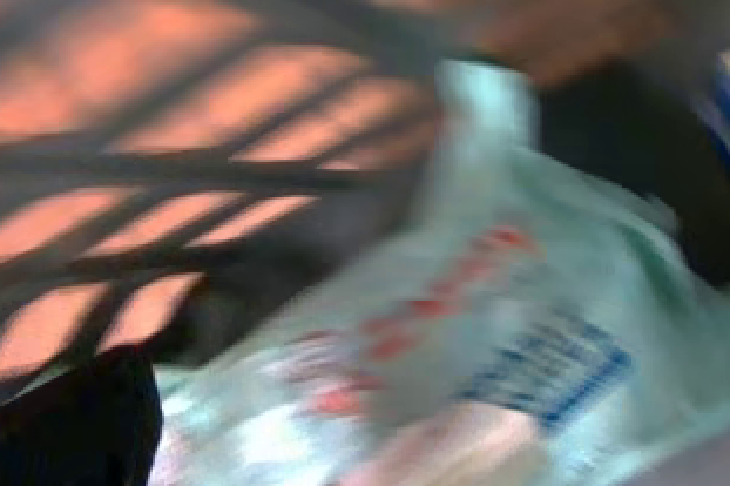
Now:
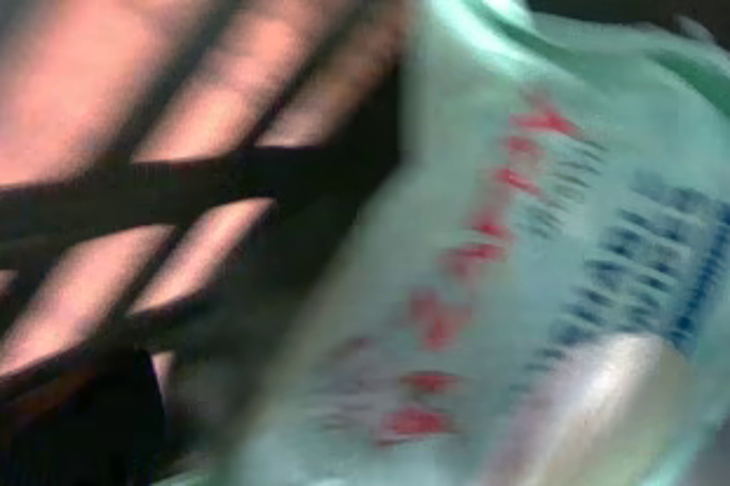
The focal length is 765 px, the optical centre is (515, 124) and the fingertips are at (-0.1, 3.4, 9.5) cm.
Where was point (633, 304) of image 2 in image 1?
[517, 391]
